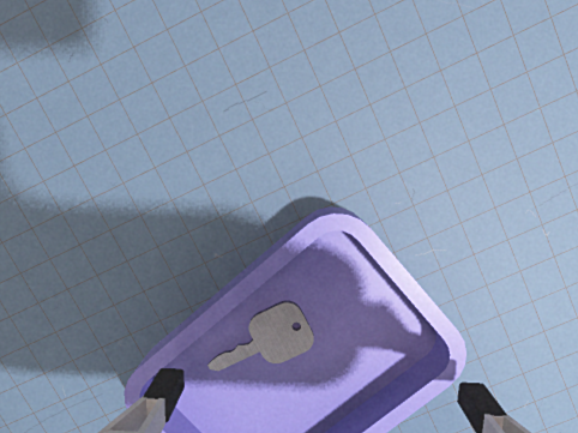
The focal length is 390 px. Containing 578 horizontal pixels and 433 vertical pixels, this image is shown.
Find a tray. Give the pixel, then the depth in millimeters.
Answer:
(344, 362), 177 millimeters

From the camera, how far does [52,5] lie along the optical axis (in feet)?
0.516

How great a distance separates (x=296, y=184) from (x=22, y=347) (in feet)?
0.483

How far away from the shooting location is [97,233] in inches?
6.78

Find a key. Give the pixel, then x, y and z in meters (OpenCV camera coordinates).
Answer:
[271,336], at (-0.008, 0.052, 0.172)

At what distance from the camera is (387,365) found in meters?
0.176

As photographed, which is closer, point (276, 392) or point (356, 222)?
point (356, 222)

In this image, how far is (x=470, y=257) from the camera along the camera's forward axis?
17.1cm

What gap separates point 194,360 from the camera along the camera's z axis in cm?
17.8

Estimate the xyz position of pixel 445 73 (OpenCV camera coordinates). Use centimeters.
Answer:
(6.3, -5.8, 15.9)

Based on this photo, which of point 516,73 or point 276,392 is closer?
point 516,73

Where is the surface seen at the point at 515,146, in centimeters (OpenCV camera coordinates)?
(9.4, -2.9, 16.3)

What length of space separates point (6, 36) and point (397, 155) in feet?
0.547

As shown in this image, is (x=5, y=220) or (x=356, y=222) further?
(x=5, y=220)

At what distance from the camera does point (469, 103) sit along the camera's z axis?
161 millimetres

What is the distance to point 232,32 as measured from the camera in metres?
0.158

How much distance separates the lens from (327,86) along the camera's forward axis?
16.0 cm

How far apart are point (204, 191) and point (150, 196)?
0.077 feet
